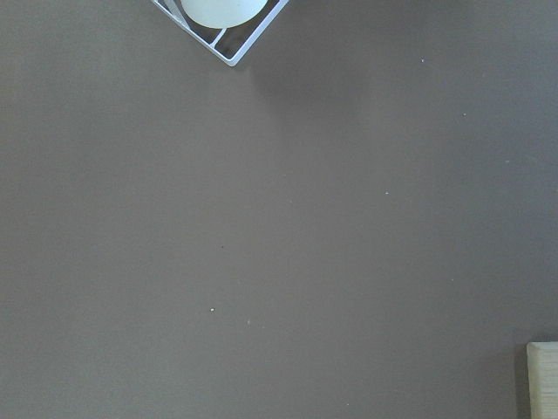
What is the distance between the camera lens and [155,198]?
16.15 inches

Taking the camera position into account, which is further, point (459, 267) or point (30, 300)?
point (30, 300)

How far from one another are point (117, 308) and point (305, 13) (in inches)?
13.84

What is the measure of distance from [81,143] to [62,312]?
17.3cm

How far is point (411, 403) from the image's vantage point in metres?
0.38

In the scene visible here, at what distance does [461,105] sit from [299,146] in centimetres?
16.1

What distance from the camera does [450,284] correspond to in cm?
38.4

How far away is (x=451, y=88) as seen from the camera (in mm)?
393

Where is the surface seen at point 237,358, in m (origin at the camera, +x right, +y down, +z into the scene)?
(-0.041, 0.143, 0.396)

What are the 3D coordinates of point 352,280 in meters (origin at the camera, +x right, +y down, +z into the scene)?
(0.071, 0.066, 0.391)

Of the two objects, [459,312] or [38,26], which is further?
[38,26]

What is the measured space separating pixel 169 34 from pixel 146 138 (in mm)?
110

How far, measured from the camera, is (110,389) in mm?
404

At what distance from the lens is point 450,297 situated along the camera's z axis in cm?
38.3

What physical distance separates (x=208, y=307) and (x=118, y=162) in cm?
17.4

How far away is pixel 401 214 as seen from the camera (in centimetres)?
39.1

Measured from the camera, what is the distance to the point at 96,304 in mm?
409

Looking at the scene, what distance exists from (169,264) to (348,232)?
180 millimetres

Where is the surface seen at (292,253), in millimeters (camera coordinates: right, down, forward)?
(13, 41, 397)

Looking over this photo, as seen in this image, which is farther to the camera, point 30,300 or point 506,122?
point 30,300

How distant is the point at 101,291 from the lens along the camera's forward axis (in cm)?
40.9
